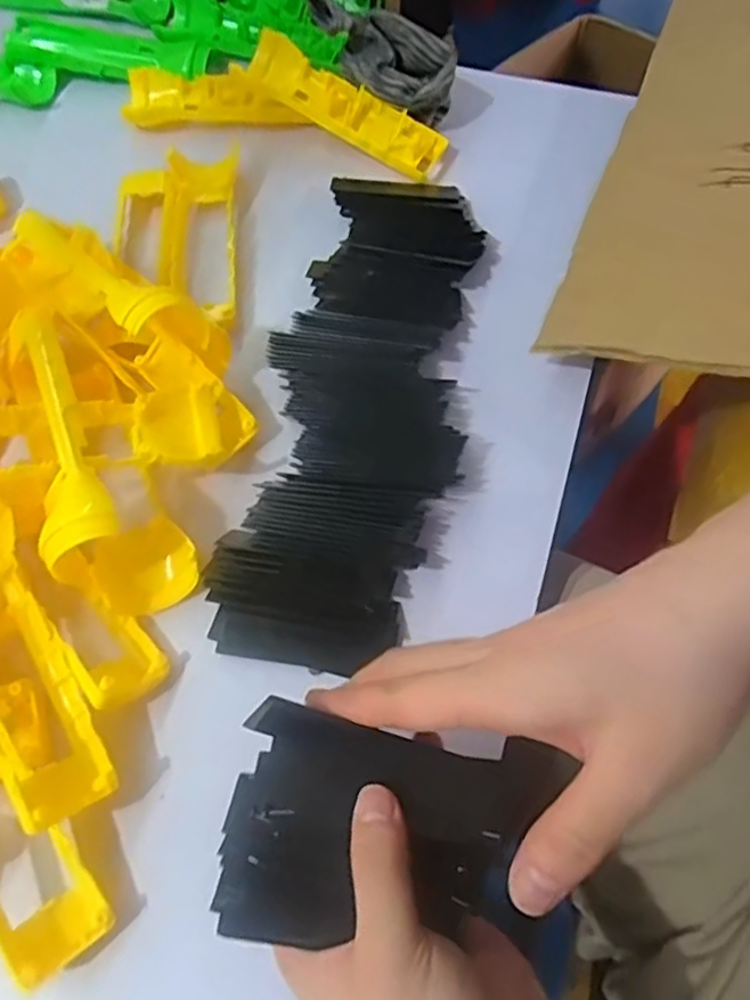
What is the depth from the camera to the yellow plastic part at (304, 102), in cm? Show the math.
Edges: (128, 77), (446, 138)
True span across the view ≈ 24.0 cm
Span in pixels = √((446 − 128)² + (138 − 77)²) = 324 px
Focal length ≈ 710 px
Distance from the camera = focal length × true span / span in pixels = 710 × 24.0 / 324 = 52.6 cm
